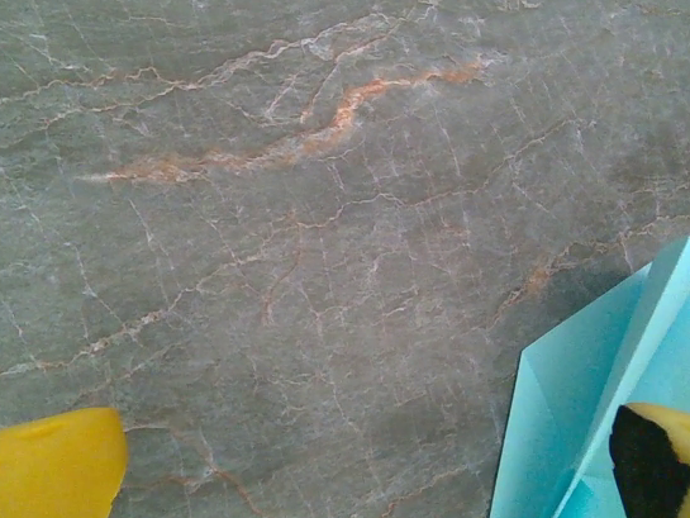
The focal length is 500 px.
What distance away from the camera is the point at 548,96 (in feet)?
0.799

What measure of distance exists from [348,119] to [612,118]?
15.4cm

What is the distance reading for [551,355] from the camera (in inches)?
8.69

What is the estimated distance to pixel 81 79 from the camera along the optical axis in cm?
16.5

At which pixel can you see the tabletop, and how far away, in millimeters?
(275, 195), 184 millimeters

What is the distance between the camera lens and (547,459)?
8.31 inches

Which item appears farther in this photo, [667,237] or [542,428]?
[667,237]

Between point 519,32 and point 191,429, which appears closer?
point 191,429

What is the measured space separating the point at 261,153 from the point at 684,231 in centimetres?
23.5

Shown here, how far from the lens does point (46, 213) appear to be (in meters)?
0.156

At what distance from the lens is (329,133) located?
0.196 metres

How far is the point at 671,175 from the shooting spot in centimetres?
27.0

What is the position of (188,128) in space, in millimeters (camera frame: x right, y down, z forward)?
(-55, -46, 176)

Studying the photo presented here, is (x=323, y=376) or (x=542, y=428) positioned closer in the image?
(x=323, y=376)

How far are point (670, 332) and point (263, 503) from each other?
0.218m

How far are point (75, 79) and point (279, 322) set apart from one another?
0.106m

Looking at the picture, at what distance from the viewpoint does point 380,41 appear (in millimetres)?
211

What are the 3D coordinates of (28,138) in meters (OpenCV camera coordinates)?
(-0.100, -0.038, 0.157)
